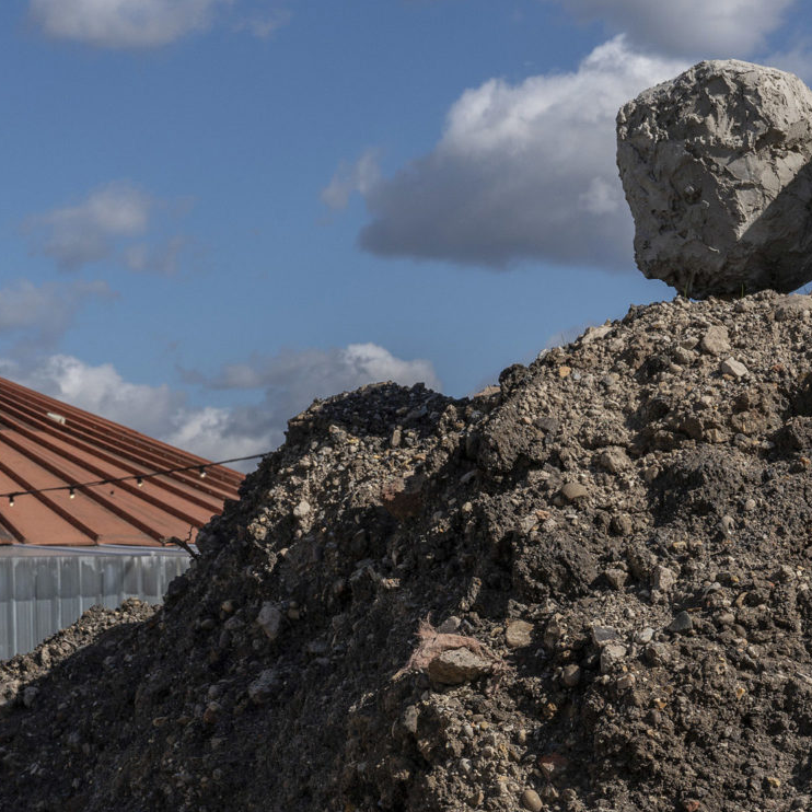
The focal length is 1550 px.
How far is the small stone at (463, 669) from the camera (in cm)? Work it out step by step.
Edges: (426, 675), (492, 660)
Real size ≈ 22.3 cm
Size in pixels = √((492 − 426)² + (675 − 660)²) = 68 px
Distance = focal length × real size / size in pixels = 1550 × 22.3 / 68 = 508.3 cm
